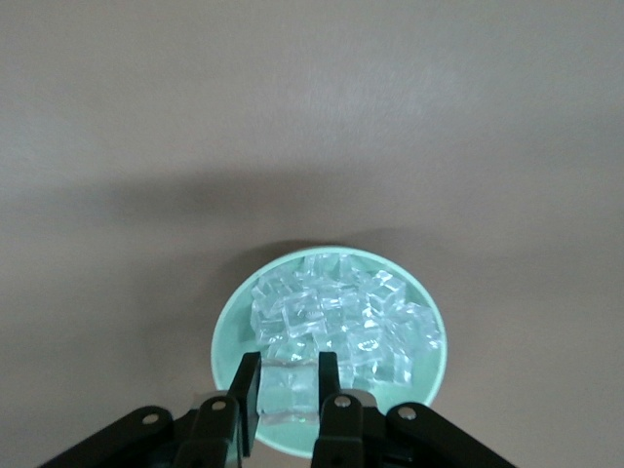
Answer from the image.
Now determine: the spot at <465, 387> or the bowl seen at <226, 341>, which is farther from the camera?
spot at <465, 387>
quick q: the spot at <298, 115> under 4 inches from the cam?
No
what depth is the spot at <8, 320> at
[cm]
26.1
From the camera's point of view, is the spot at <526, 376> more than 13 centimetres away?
Yes
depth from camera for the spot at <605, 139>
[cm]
24.3
